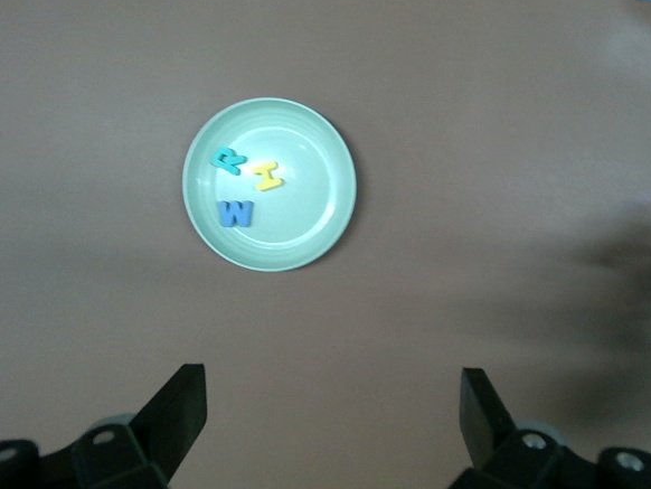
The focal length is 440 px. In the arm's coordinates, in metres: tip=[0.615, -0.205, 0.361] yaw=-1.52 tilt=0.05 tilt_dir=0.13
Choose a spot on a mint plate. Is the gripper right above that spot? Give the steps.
Mint plate: pixel (313, 197)
Going straight down, the gripper lands at: (355, 265)
Error right in the picture ~ -0.048 m
Error up in the picture ~ 0.084 m
Picture right, in the arm's axes = (cos(yaw), sin(yaw)) = (cos(-1.52), sin(-1.52)) = (0.051, -0.999)
Picture up, in the arm's axes = (-sin(yaw), cos(yaw)) = (0.999, 0.051)
Move = error right * picture right + error up * picture up = -0.048 * (0.051, -0.999) + 0.084 * (0.999, 0.051) = (0.081, 0.052) m
Target = tip + move = (0.615, -0.205) + (0.081, 0.052) = (0.696, -0.153) m
Length of the move = sqrt(0.081**2 + 0.052**2) = 0.096 m
Lined up (within 0.02 m)? 0.096 >= 0.02, so no
